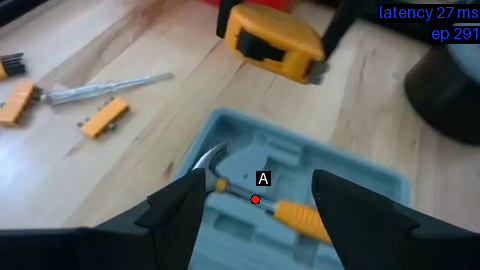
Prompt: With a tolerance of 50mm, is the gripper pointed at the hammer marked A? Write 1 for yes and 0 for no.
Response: 0

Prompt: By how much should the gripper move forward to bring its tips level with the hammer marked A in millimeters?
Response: Around 83mm.

